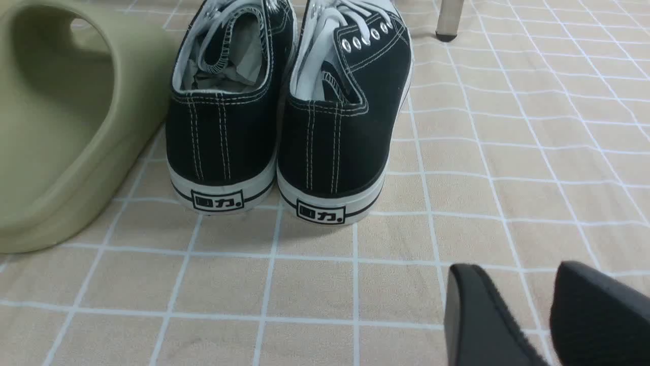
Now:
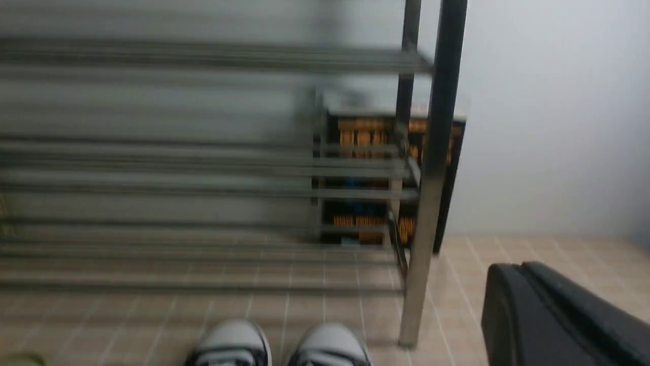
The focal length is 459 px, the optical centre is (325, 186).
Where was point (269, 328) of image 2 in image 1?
out of view
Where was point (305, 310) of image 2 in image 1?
out of view
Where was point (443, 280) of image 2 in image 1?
out of view
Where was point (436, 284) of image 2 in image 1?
out of view
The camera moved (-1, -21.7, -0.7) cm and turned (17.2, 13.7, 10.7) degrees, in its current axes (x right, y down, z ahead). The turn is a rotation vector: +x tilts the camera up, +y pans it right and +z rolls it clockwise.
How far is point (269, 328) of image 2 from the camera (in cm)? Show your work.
In image 1: out of view, so can't triangulate
Depth ≈ 51.3 cm
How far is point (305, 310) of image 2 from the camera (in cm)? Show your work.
In image 1: out of view, so can't triangulate
Depth ≈ 54.2 cm
